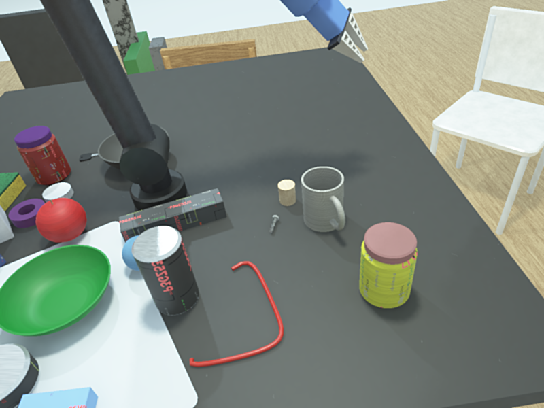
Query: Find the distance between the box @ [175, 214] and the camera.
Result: 716 millimetres
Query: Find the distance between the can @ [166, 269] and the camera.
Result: 537 millimetres
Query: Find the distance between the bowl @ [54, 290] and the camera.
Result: 654 millimetres
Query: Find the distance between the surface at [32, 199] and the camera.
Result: 827 millimetres
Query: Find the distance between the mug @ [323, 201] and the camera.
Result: 660 millimetres
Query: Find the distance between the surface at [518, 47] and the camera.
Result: 1823 millimetres
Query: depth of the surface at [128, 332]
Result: 585 millimetres
